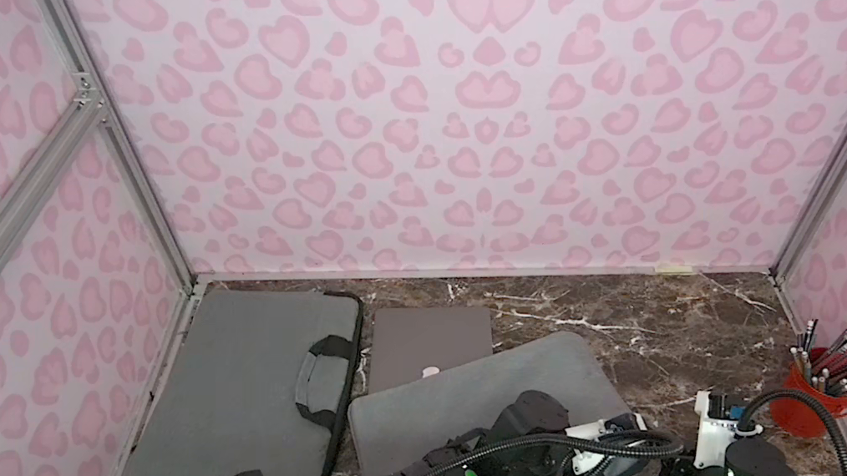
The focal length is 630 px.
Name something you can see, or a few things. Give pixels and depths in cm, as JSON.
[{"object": "pens bundle in cup", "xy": [840, 365], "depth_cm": 92.2}]
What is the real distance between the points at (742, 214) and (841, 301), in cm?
23.2
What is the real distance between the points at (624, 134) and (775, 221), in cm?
38.0
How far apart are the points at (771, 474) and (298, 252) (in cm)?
92.5
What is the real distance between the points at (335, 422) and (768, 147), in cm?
85.9
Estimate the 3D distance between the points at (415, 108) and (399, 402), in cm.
47.5
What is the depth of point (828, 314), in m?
1.150
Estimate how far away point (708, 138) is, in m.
1.057
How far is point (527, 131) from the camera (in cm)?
104.5
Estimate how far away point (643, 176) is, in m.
1.113
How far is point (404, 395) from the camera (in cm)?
100.2
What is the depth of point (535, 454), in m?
0.638
